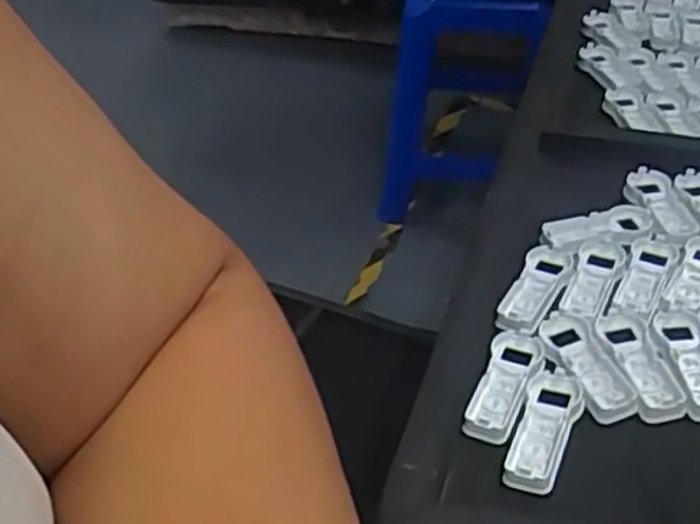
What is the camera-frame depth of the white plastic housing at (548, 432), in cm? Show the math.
Edges: (563, 370), (525, 492)
Actual size parallel to the image plane: about 5.0 cm
Apparent size = sqrt((563 - 525)^2 + (492 - 370)^2) = 128 px
Focal length: about 870 px
Distance = focal length * actual size / apparent size = 870 * 5.0 / 128 = 34.0 cm
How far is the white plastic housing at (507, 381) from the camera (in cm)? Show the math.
Edges: (524, 334), (482, 441)
Actual size parallel to the image plane: about 4.8 cm
Apparent size = sqrt((524 - 482)^2 + (441 - 334)^2) = 115 px
Distance = focal length * actual size / apparent size = 870 * 4.8 / 115 = 36.3 cm
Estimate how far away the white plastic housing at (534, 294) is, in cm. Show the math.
Edges: (556, 249), (512, 329)
Actual size parallel to the image plane: about 4.3 cm
Apparent size = sqrt((556 - 512)^2 + (329 - 249)^2) = 91 px
Distance = focal length * actual size / apparent size = 870 * 4.3 / 91 = 41.1 cm
